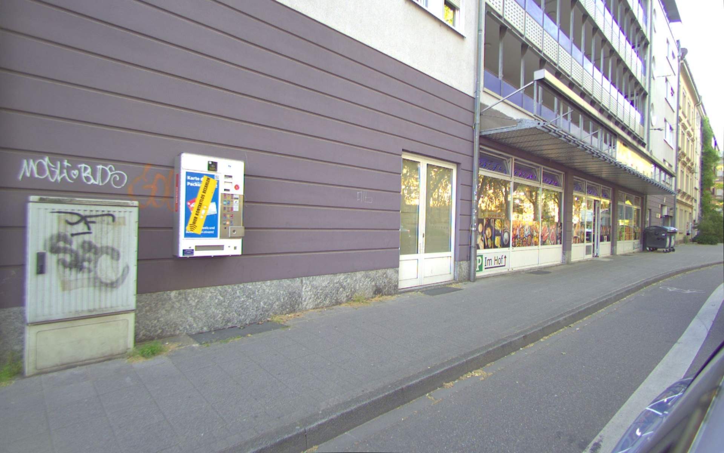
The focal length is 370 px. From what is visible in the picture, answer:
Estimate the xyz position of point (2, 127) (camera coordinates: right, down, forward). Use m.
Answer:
(-2.89, -0.75, 3.06)

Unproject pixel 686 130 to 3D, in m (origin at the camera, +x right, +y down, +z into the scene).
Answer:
(28.53, -7.62, 32.46)

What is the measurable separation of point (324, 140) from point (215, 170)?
1790mm

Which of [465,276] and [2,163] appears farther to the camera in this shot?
[465,276]

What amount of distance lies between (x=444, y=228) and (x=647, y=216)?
20.0m

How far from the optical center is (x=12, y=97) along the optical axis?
309 cm

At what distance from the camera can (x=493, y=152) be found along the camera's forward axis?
9.35 metres

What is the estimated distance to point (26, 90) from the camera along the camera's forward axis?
3.15 meters

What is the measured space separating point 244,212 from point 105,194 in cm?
141

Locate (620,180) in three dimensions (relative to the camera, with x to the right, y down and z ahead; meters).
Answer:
(11.51, -1.77, 16.39)

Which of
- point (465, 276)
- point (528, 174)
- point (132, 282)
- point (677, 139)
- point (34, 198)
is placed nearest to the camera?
point (34, 198)

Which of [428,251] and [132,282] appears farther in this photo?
[428,251]

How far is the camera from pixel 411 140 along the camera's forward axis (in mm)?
6709

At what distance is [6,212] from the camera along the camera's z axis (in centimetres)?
308

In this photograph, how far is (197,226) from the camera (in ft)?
12.5

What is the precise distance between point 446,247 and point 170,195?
18.1 ft

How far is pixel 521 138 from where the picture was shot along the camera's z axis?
29.0 feet

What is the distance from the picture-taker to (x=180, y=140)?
401 centimetres

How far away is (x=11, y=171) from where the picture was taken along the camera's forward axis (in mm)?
3107

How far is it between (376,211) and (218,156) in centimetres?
270

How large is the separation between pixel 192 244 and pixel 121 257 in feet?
2.16

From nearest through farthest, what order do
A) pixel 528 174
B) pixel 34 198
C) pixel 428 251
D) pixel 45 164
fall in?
pixel 34 198 → pixel 45 164 → pixel 428 251 → pixel 528 174

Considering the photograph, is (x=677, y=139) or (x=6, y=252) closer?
(x=6, y=252)
